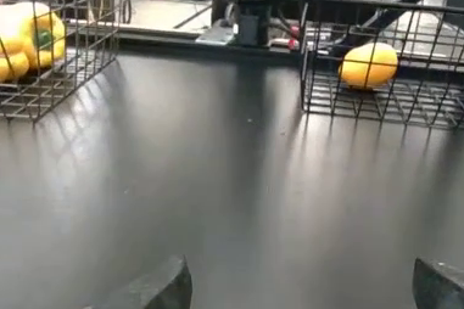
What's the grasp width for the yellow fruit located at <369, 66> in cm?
6.7 centimeters
